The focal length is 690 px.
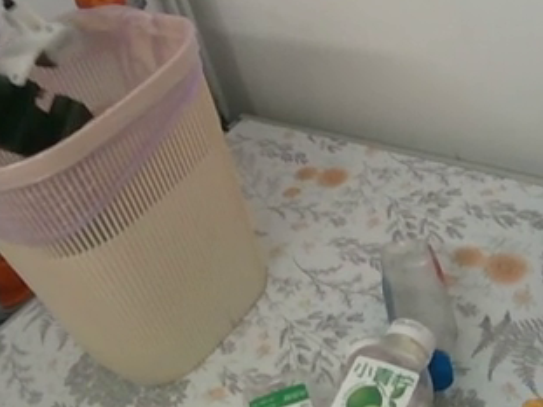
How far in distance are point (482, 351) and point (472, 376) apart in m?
0.03

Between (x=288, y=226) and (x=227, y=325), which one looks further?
(x=288, y=226)

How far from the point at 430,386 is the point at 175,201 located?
258mm

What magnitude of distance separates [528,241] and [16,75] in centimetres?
51.5

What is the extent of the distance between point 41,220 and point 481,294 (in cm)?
41.2

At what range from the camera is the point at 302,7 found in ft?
2.98

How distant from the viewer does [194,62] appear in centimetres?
58.3

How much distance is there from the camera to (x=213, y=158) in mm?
634

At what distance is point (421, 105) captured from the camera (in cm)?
87.4

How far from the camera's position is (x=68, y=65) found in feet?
2.41

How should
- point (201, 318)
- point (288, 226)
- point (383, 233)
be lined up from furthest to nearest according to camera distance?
point (288, 226) > point (383, 233) > point (201, 318)

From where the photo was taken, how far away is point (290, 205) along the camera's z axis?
0.86 meters

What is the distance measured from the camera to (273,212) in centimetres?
86.0

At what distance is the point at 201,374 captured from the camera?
69.5 centimetres

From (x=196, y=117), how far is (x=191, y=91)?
2.6 cm

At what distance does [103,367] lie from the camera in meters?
0.74

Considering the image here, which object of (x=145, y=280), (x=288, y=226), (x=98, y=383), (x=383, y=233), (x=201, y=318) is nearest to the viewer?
(x=145, y=280)

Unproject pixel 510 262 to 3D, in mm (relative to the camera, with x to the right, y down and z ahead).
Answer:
(236, 58, 691)

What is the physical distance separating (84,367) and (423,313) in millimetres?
372

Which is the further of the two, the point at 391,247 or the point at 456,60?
the point at 456,60

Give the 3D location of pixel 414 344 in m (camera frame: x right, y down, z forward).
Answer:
(0.114, 0.112, 0.555)

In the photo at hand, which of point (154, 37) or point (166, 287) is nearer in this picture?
point (166, 287)

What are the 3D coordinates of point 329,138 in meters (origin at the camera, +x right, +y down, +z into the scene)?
(0.078, -0.089, 0.948)
